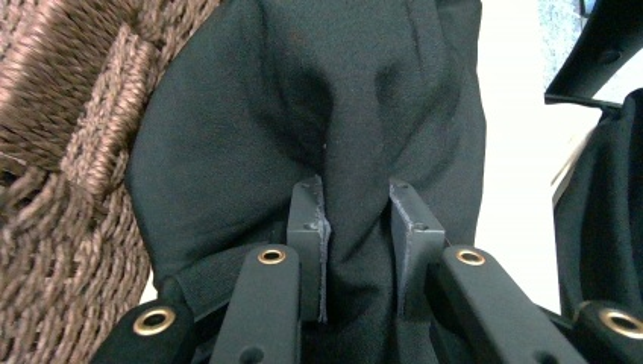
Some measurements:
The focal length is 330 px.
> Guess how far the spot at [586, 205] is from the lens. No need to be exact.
Around 26 centimetres.
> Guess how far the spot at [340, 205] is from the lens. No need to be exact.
Around 9 centimetres.
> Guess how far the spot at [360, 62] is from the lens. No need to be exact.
Around 9 centimetres.
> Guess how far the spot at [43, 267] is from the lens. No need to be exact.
Around 12 centimetres.
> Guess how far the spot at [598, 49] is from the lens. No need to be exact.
Around 38 centimetres.
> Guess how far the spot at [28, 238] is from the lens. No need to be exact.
Around 11 centimetres.
